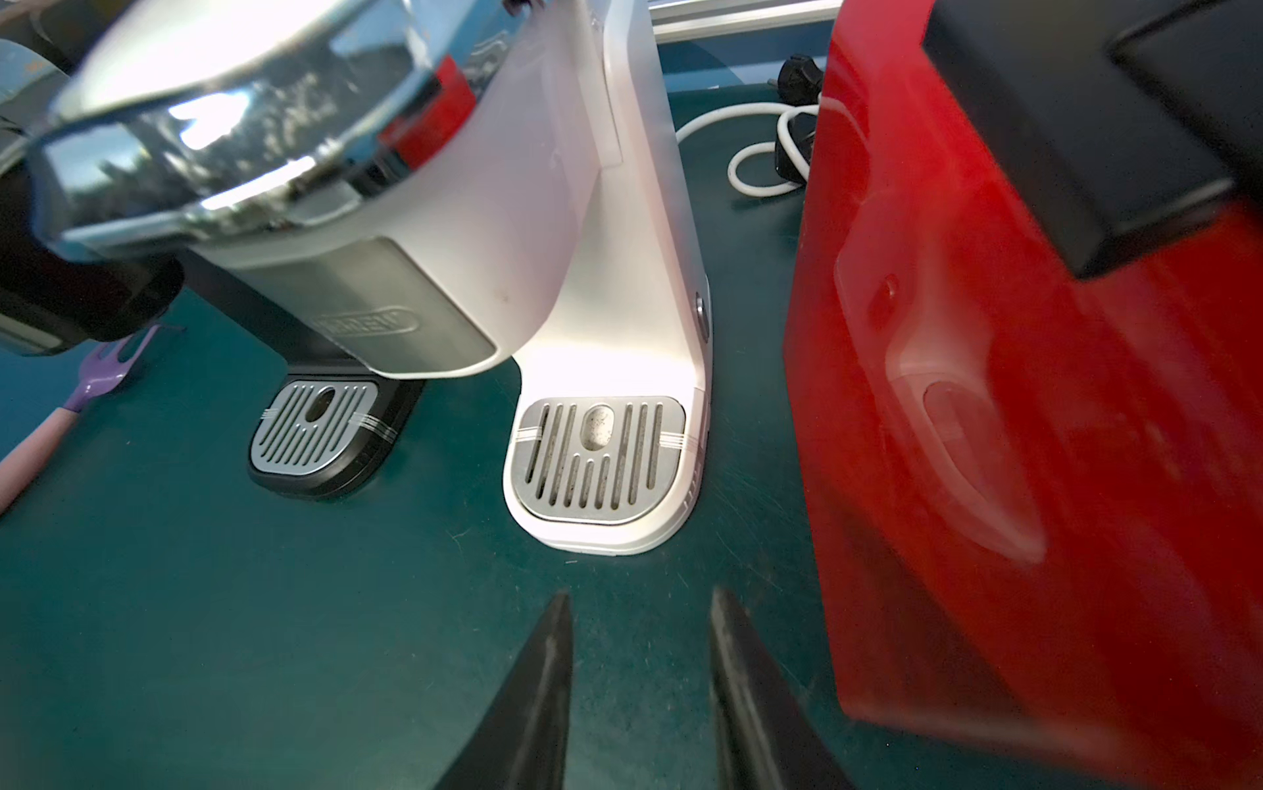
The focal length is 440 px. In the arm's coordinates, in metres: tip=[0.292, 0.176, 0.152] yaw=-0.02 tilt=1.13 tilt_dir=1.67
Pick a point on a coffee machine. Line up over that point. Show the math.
Coffee machine: pixel (635, 287)
Going straight down, the gripper lands at: (705, 696)
Error right in the picture ≈ -0.008 m
Error up in the picture ≈ 0.152 m
Picture right, in the arm's axes = (cos(yaw), sin(yaw)) = (cos(-0.02), sin(-0.02)) = (1.000, -0.020)
Picture up, in the arm's axes = (-sin(yaw), cos(yaw)) = (0.020, 1.000)
Move = error right × picture right + error up × picture up = -0.008 × (1.000, -0.020) + 0.152 × (0.020, 1.000) = (-0.005, 0.152) m
Target = tip + move = (0.292, 0.176) + (-0.005, 0.152) = (0.287, 0.328) m
Distance to move = √((-0.005)² + 0.152²) = 0.152 m
Lined up before the move (within 0.02 m)? 0.152 ≥ 0.02, so no
